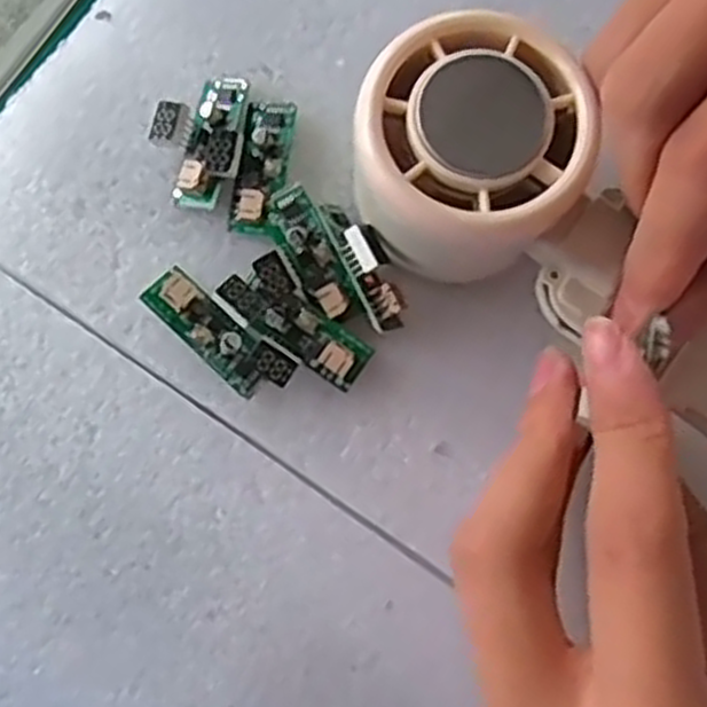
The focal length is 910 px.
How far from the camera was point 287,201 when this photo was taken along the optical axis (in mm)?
241

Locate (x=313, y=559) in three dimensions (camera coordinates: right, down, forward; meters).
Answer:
(-0.011, 0.052, 0.243)

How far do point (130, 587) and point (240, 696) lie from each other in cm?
3.8

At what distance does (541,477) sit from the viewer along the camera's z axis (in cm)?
19.7

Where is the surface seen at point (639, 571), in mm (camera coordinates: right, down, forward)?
(53, 40, 179)

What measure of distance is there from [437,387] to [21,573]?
11.8 centimetres

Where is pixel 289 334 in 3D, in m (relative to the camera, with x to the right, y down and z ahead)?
(-0.017, -0.006, 0.243)

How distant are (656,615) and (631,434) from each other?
3.4 centimetres

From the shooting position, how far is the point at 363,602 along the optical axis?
0.796 feet

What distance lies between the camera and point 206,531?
242mm

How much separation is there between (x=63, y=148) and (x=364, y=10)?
0.316 feet

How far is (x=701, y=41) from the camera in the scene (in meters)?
0.178

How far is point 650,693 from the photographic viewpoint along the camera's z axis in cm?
17.2

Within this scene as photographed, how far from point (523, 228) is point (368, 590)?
0.102 metres

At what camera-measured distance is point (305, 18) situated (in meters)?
0.260

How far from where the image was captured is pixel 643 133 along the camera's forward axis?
186mm

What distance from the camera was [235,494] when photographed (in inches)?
9.57

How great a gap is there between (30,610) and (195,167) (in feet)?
0.397

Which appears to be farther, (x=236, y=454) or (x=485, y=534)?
(x=236, y=454)
